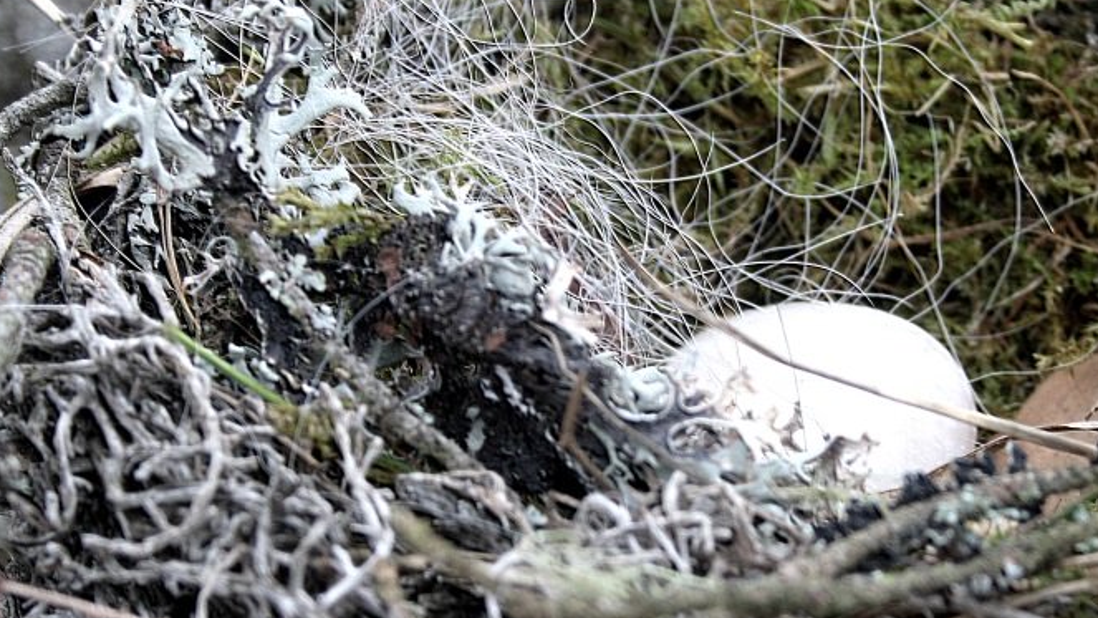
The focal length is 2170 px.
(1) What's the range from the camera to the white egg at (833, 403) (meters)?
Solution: 0.216 m
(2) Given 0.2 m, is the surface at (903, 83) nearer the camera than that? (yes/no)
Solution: no
